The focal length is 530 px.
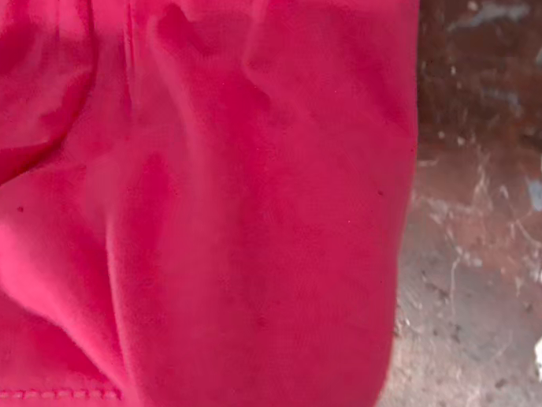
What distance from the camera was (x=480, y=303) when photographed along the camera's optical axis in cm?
18.7

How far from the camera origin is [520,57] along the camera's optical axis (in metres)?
0.169

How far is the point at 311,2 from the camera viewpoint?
17.3 cm

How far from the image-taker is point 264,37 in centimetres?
17.3

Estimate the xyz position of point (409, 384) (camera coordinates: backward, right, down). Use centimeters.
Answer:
(-20.1, 4.6, 5.8)

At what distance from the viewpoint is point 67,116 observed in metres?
0.204

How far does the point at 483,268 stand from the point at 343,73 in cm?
7.4

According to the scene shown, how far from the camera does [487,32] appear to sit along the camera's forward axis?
171mm

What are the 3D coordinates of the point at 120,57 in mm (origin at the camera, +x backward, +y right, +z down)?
(-205, -62, -55)

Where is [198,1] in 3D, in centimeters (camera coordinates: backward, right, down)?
(-18.5, -2.7, -6.9)

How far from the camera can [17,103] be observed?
213 millimetres

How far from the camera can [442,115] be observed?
0.589 ft

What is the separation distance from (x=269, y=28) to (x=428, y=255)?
0.089 metres

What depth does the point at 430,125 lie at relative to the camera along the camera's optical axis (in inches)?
7.14
